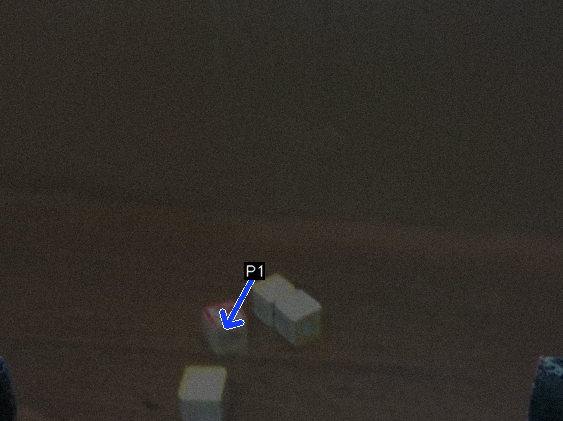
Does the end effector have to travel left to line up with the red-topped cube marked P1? yes
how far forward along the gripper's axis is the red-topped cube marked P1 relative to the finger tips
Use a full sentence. Only counting the approach direction, the red-topped cube marked P1 is forward of the fingertip plane by 28.5 cm.
